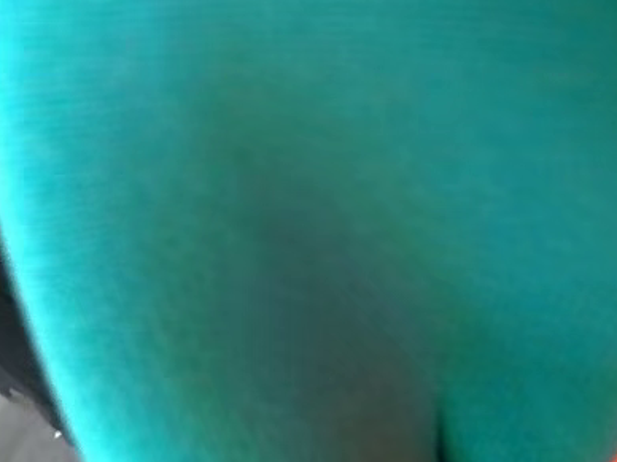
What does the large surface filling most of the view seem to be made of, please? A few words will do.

Possibly fabric, but too blurry to be sure

3cm — is the point at <449, 118> closer than that to the camera? Yes or no?

No.

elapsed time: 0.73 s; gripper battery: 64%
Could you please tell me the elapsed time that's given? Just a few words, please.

0.73 s

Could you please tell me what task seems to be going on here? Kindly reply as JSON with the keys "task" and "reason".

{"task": "unclear", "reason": "A blurry surface very close to the camera fills most of the view, so no particular task can be made out."}

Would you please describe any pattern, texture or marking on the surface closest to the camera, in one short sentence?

It has faint, fine lines near the top and a blurry, darker greyish patch toward the lower middle.

I want to know how far the point at <482, 167> is from the camera. Tell me briefly.

About 5.4cm from the camera.

